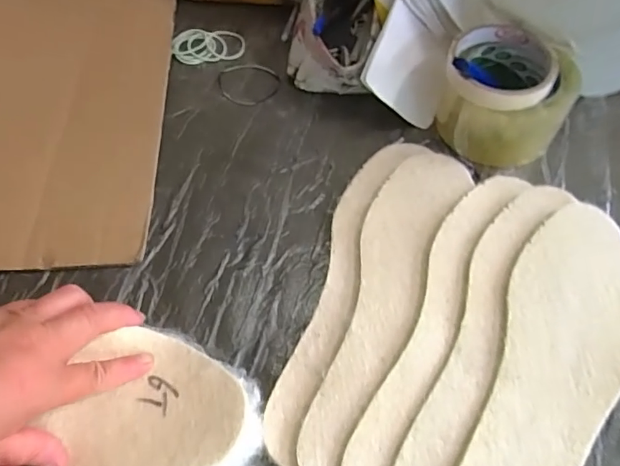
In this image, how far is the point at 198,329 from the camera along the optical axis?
1.225 ft

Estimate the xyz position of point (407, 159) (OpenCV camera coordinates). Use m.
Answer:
(0.084, -0.063, 0.433)

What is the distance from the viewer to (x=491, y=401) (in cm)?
32.1

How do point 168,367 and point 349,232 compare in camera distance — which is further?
point 349,232

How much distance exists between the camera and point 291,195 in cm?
43.3

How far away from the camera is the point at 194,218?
16.65 inches

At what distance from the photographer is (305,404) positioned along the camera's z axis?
330mm

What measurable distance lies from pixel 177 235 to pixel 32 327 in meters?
0.14

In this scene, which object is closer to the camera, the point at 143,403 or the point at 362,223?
the point at 143,403

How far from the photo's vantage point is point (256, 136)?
1.536ft

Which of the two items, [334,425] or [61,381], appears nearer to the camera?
[61,381]

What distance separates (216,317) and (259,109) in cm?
21.5

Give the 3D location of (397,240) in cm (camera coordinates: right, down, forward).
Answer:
(6.8, 0.6, 38.8)

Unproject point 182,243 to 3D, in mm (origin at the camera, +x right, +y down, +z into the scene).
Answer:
(-104, 8, 410)

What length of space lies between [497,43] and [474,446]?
1.083 feet

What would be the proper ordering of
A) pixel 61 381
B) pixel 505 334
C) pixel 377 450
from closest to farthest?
pixel 61 381, pixel 377 450, pixel 505 334

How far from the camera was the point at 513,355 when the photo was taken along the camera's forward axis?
0.33 m

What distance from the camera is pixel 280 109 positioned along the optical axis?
0.48m

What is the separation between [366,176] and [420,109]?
91 mm

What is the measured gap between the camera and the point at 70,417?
32.0 cm

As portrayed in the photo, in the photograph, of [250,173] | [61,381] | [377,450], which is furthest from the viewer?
[250,173]

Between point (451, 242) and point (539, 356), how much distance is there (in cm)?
10.0

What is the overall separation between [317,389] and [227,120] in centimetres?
26.9
